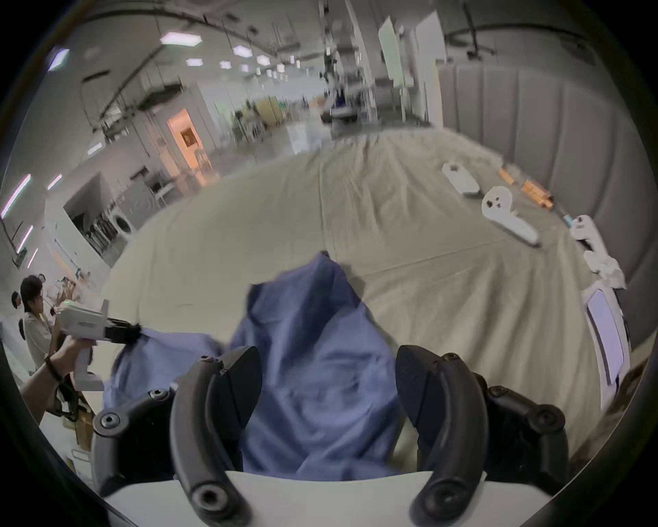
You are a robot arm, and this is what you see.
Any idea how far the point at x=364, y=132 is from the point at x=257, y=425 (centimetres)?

They're about 323.0 centimetres apart.

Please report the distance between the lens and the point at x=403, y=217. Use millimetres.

Looks like 323 millimetres.

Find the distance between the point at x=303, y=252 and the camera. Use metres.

0.325 metres.

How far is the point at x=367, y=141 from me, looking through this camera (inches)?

25.7 inches from the camera.

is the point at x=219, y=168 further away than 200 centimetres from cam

Yes

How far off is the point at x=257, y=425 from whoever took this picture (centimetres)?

That's 15.4 centimetres.

